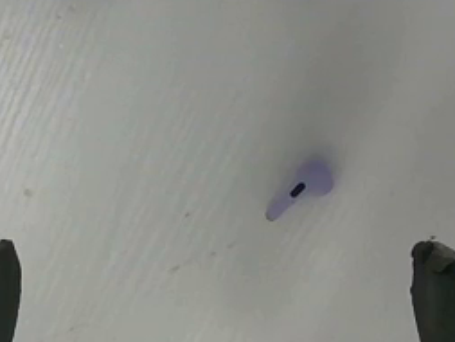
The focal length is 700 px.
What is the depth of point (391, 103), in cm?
29.9
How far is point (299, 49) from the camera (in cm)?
29.5
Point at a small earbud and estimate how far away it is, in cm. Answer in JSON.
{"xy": [313, 179], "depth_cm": 30.1}
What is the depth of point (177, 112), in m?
0.299
